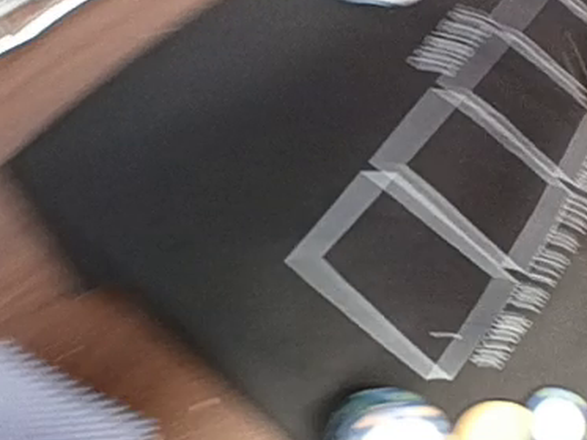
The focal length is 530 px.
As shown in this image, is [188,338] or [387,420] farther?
[188,338]

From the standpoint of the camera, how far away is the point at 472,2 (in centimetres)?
34.5

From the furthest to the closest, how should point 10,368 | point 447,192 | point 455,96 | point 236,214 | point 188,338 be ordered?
point 455,96 > point 447,192 > point 236,214 > point 188,338 > point 10,368

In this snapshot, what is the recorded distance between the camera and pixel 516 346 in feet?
0.870

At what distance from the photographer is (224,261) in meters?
0.258

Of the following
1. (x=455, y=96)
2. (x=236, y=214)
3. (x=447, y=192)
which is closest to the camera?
(x=236, y=214)

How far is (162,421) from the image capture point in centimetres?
23.7

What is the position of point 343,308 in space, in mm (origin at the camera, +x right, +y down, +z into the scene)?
(25, 44, 261)

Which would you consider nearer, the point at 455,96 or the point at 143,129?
the point at 143,129

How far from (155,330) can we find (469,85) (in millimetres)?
239

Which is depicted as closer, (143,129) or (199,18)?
(143,129)

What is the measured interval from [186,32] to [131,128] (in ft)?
0.248

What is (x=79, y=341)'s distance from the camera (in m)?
0.245

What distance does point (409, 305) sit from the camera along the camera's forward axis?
267 millimetres

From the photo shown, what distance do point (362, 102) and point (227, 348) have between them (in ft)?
0.523

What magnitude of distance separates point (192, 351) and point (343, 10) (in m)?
0.231

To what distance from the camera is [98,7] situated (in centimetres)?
31.5

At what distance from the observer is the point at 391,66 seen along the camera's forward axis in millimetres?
316

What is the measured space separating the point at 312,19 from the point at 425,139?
0.105m

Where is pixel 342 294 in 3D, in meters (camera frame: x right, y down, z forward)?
(0.025, 0.037, 0.263)

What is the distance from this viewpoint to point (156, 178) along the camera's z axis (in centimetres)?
26.6

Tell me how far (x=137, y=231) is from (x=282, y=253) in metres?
0.073

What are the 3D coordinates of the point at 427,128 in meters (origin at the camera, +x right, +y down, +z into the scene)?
(0.079, -0.055, 0.304)
